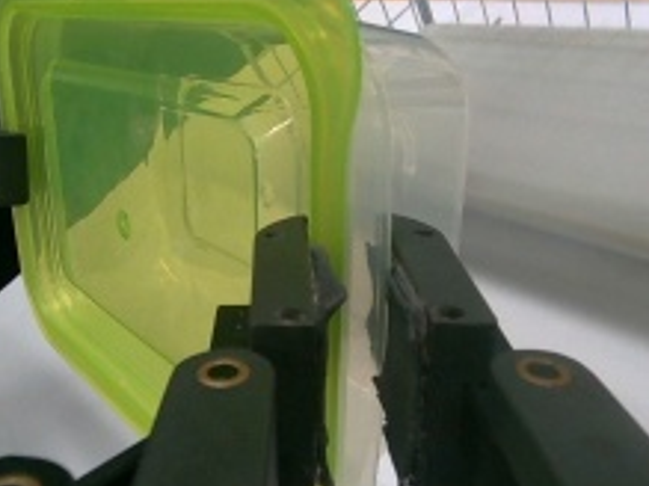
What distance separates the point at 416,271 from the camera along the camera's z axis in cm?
8.7

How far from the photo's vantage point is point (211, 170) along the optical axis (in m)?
0.168

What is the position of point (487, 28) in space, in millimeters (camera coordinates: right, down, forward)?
(114, -152, 459)

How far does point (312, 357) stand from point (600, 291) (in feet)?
0.856

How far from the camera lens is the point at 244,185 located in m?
0.164

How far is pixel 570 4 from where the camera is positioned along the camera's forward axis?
0.433 metres

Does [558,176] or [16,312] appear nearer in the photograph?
[558,176]

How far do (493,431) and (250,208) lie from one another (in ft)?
0.354

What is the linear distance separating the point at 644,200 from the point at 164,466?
306 mm

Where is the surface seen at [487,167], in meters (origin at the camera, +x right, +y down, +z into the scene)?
(0.092, -0.043, 0.370)

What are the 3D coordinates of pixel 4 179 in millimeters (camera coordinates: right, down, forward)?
(-103, -20, 200)

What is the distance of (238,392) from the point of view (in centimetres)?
6.7

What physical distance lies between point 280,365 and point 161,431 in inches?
0.76

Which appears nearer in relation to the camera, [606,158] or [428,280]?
[428,280]

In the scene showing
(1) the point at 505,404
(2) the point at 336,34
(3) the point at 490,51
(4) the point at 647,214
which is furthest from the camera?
(3) the point at 490,51

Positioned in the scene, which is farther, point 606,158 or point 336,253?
point 606,158

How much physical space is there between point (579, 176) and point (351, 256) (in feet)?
0.904

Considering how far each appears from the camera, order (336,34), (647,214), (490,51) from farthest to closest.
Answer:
(490,51), (647,214), (336,34)

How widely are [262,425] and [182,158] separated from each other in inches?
4.75

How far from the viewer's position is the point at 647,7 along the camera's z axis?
397mm

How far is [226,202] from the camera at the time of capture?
16.8 cm

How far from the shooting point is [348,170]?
3.59 inches

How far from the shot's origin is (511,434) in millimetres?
63
